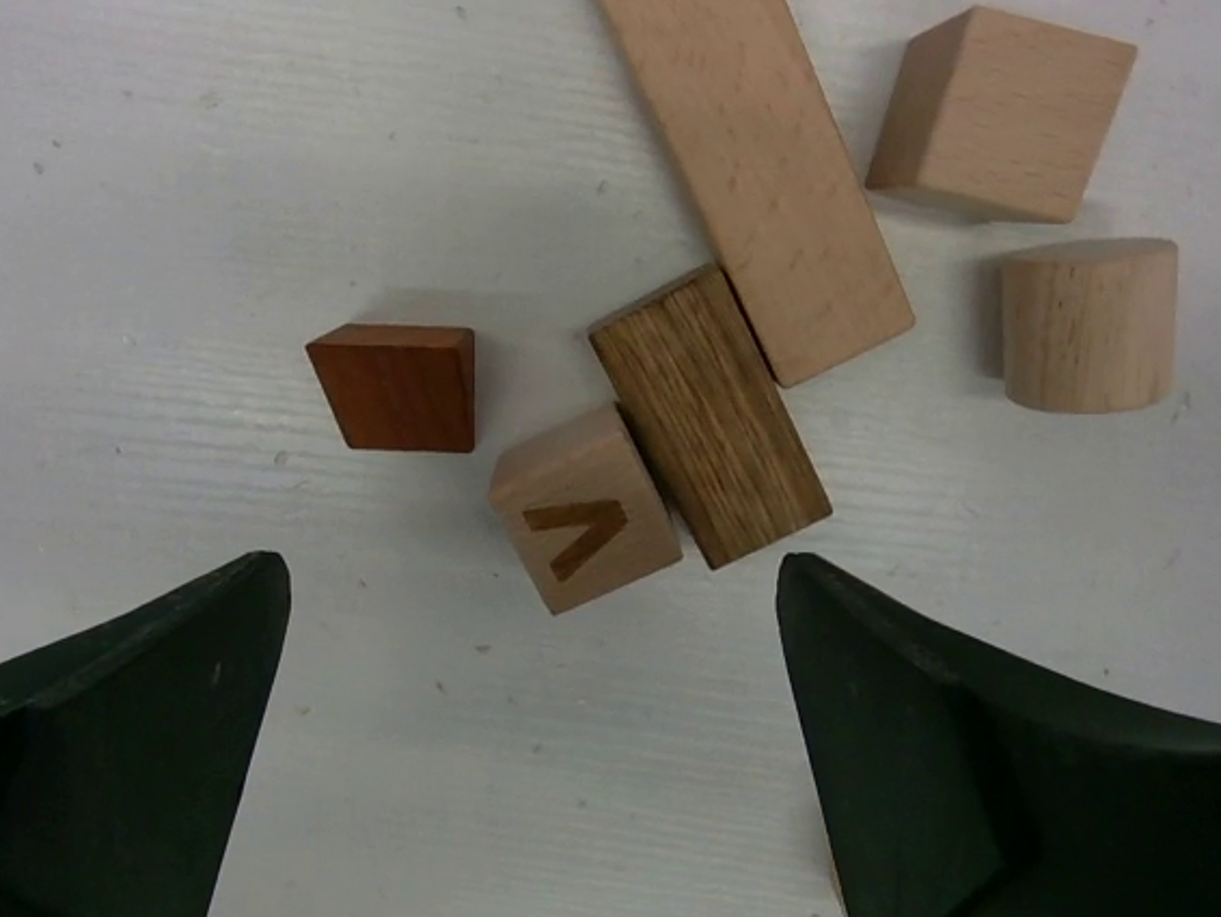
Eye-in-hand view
> If the robot finishes with the pale cube at (x=997, y=115) and moves on to the dark reddish-brown block at (x=393, y=387), is its sideways motion in the image to the left or right?
Left.
> A point further along the ray from the short cylinder at (x=1086, y=322) past the letter at (x=585, y=508) lies on which side of the letter at (x=585, y=508), left or right?
Left.
> If the photo is rotated 90 degrees clockwise, which ends up farther right: the letter at (x=585, y=508) or the pale cube at (x=997, y=115)?
The pale cube.
> Which way would a fan aimed from the letter at (x=585, y=508) at the pale cube at (x=997, y=115) push the air, left or right as seen by the camera?
Right.
